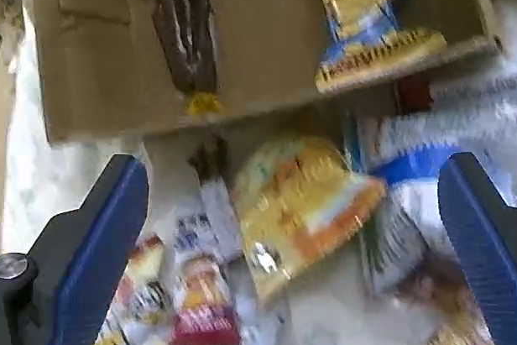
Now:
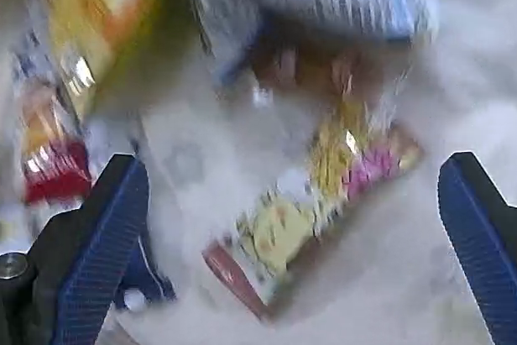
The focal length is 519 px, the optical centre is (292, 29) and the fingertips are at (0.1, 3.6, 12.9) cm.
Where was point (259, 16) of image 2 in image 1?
[422, 255]
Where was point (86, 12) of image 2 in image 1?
[282, 223]
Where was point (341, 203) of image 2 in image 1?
out of view
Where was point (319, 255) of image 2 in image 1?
out of view
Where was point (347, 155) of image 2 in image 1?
out of view
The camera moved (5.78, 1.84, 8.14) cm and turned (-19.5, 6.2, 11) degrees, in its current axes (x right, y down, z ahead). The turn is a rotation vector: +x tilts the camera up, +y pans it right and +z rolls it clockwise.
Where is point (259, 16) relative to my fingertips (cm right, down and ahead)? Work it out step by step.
Match in image 1: (422, 255)
Lens distortion: too large to triangulate
Depth by eye ≈ 16.5 cm
Right of the camera = (x - centre x) × depth / focal length = (259 - 292) × 16.5 / 519 = -1.0 cm
Down from the camera = (y - centre y) × depth / focal length = (16 - 29) × 16.5 / 519 = -0.4 cm
Offset = (right, down, depth) - fingertips = (-1.0, -0.4, 16.5) - (0.1, 3.6, 12.9) = (-1.1, -4.0, 3.6) cm
Between the fingers? no
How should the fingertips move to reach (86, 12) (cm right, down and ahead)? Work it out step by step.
Match in image 1: (282, 223)
Lens distortion: too large to triangulate
Depth by eye ≈ 19.3 cm
Right of the camera ≈ -8.1 cm
Down from the camera ≈ -0.7 cm
Offset = (right, down, depth) - fingertips = (-8.1, -0.7, 19.3) - (0.1, 3.6, 12.9) = (-8.2, -4.3, 6.4) cm
Between the fingers? no
